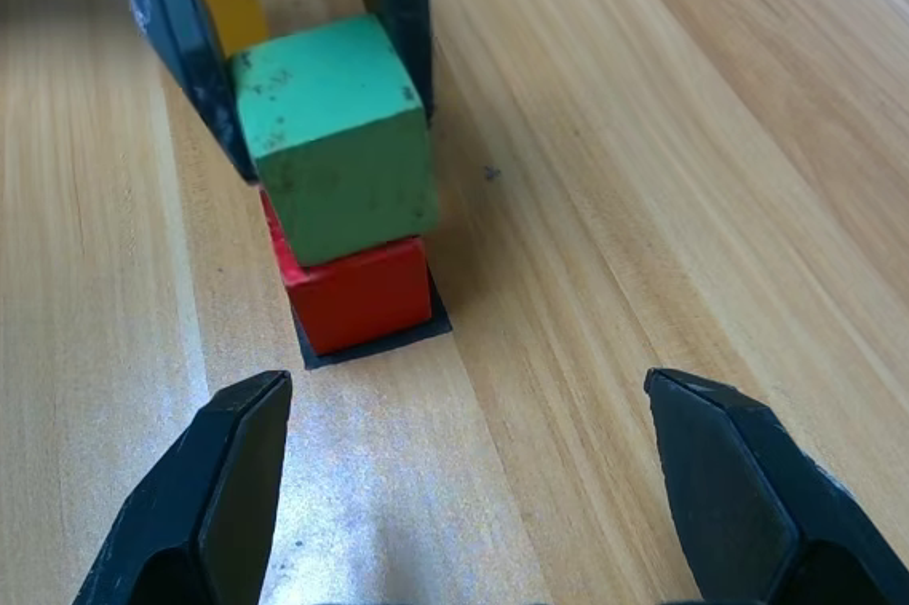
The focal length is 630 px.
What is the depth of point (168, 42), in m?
0.15
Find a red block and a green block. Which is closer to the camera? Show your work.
Red block: pixel (360, 297), depth ≈ 18.3 cm
Green block: pixel (333, 117), depth ≈ 14.1 cm
Depths: 14.1 < 18.3
Closer: green block
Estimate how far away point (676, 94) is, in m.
0.25
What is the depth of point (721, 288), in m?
0.20
